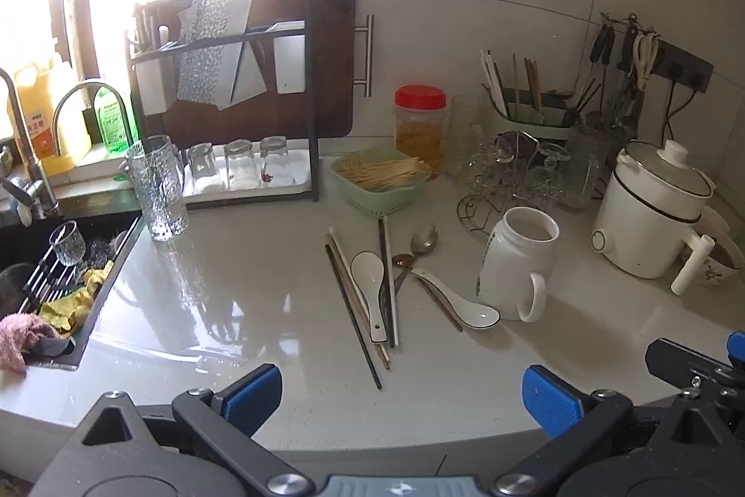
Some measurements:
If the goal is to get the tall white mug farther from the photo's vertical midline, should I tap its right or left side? Left.
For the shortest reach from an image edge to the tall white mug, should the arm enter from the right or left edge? Right.
